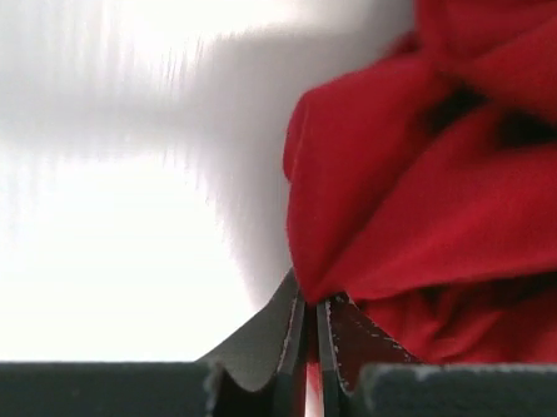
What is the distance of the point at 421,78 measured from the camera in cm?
18.3

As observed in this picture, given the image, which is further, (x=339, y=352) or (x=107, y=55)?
(x=107, y=55)

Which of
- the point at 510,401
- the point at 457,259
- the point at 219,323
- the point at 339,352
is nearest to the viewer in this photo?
the point at 510,401

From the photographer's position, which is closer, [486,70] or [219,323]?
[486,70]

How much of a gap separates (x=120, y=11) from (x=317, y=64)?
77mm

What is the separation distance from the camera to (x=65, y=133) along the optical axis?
186 millimetres

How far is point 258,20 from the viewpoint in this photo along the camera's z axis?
0.192 meters

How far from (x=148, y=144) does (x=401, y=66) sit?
10.3 cm

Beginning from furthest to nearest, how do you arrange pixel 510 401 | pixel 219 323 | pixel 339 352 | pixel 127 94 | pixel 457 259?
pixel 219 323 > pixel 127 94 > pixel 457 259 > pixel 339 352 > pixel 510 401

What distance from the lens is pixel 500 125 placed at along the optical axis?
0.181 m

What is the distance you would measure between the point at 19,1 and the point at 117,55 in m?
0.033

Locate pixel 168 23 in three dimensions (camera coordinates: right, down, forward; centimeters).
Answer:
(-4.0, -6.7, 18.3)

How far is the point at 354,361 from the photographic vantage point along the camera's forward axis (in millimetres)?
76

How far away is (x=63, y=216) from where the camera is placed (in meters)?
0.197

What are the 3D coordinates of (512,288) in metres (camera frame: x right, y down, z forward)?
(0.097, 0.034, 0.197)

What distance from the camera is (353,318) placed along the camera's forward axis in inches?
3.85

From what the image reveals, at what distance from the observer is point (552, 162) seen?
16.8 cm

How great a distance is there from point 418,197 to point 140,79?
0.110m

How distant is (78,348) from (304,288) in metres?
0.145

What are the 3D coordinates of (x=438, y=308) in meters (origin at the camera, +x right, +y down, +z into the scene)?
(0.065, 0.041, 0.194)

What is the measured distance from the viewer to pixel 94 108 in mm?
186

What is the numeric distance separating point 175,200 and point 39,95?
0.063 m
